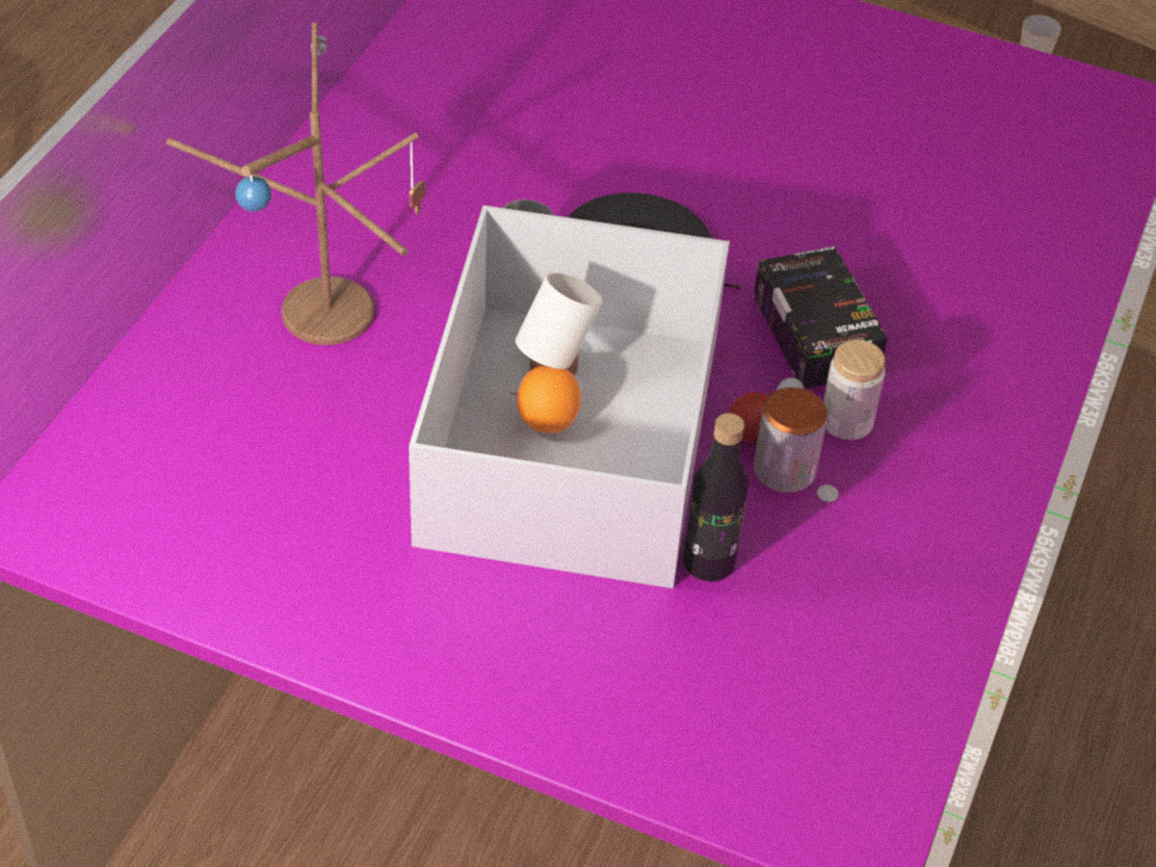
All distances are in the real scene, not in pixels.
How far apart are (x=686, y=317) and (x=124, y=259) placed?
0.69 meters

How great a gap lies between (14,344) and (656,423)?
75.1 centimetres

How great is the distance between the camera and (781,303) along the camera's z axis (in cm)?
246.0

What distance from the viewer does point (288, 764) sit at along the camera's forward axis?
3.08 meters

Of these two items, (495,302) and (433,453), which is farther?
(495,302)

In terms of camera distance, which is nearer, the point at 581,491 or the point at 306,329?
the point at 581,491

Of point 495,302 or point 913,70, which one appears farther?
point 913,70

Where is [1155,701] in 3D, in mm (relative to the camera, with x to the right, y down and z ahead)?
(941, 437, 3233)

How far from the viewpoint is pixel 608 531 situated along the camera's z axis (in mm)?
2178

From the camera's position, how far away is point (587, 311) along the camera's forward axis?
91.07 inches

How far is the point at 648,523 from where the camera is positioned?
215.7cm

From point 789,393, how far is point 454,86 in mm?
814

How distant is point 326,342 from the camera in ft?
8.07

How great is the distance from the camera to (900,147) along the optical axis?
2.78m

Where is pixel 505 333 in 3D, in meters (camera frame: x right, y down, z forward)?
(-0.091, -0.125, 2.489)

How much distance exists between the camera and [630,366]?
2460 millimetres

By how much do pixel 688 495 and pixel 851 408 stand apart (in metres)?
0.23
